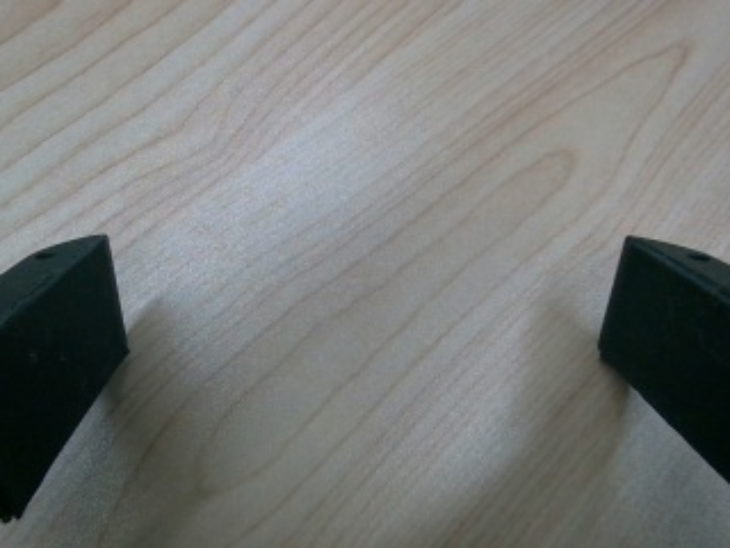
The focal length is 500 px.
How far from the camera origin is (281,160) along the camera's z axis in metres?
0.11

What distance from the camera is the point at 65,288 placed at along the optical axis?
65mm

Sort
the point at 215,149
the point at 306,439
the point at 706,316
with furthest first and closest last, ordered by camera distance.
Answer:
the point at 215,149 > the point at 306,439 > the point at 706,316

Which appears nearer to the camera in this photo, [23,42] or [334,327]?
[334,327]

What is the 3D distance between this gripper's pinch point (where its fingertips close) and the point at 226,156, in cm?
3.6

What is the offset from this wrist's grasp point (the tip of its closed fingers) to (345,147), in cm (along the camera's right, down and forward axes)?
(-0.2, -2.4, 0.5)

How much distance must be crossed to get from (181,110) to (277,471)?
0.08 m

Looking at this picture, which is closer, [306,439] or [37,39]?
[306,439]

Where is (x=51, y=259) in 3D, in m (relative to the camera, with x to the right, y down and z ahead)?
(-0.045, -0.002, 0.068)

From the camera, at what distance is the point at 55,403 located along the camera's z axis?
0.201 ft

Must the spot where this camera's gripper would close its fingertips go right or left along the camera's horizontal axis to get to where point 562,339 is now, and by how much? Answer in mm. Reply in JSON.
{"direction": "right", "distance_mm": 41}

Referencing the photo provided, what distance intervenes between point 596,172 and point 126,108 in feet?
0.36

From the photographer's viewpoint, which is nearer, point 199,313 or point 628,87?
point 199,313

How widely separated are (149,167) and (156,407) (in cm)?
5.2

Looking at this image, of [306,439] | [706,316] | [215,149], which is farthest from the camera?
[215,149]

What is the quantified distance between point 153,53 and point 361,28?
52 mm

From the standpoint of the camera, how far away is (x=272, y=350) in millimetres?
94

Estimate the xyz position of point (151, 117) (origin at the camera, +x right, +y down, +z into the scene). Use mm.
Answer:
(-50, -36, 112)

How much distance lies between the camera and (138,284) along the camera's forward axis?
0.10m

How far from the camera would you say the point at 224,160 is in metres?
0.11

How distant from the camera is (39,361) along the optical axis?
0.06 meters

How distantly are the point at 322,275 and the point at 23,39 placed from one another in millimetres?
98

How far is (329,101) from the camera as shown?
0.12 metres

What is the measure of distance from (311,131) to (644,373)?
8.1 centimetres

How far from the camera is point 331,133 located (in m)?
0.11

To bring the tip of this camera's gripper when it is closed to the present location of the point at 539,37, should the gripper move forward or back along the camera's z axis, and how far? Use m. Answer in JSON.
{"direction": "forward", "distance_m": 0.021}

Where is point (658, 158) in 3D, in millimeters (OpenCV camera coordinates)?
(67, -26, 117)
